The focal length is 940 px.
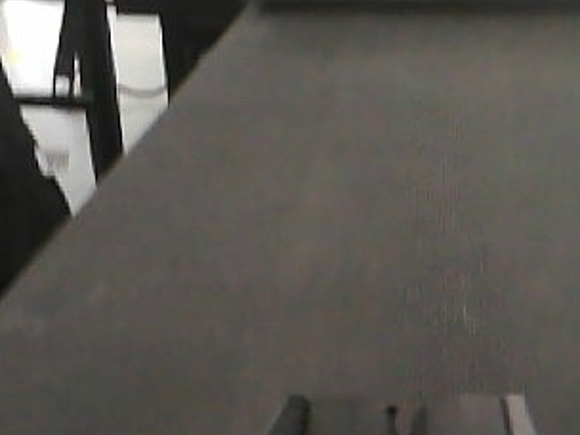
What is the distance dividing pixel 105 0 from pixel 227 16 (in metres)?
0.210

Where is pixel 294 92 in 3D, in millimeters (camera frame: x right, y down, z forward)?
(4, -103, 782)

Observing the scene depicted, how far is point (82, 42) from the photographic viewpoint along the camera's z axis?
1519mm

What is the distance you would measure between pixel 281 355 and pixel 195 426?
0.058m

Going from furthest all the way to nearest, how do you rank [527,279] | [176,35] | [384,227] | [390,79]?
[176,35], [390,79], [384,227], [527,279]

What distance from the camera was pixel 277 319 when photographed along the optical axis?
465mm

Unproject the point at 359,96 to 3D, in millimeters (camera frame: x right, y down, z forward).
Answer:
(57, -99, 768)

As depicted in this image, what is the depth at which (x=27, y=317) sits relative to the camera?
1.587 feet

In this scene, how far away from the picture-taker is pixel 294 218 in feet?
1.859

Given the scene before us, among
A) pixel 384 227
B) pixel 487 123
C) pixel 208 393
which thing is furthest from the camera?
pixel 487 123

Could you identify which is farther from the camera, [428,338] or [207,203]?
[207,203]

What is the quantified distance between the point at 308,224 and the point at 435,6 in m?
0.534

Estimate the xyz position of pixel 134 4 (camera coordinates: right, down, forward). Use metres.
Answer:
(-0.233, -0.322, 1.455)

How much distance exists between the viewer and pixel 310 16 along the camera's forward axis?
101.1 centimetres

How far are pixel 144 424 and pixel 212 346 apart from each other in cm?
5.9

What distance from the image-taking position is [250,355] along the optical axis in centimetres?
43.8

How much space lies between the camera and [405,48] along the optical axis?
2.913 ft

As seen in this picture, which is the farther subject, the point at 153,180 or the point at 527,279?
the point at 153,180

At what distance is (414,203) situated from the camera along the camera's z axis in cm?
57.8

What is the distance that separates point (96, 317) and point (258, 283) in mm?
82

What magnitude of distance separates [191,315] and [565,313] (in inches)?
7.23

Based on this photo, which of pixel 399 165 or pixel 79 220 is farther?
pixel 399 165

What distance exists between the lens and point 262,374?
16.73 inches
